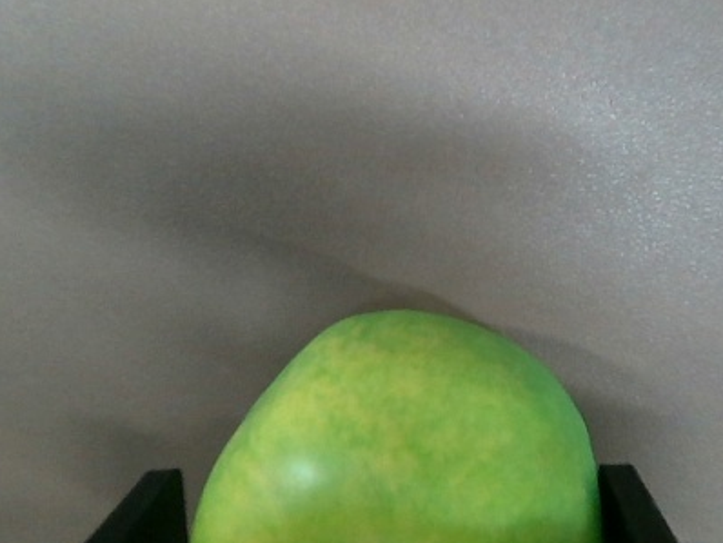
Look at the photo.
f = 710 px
### How far would the fingers have to move in a straight line to touch the green apple? No need to be exact.
5 centimeters

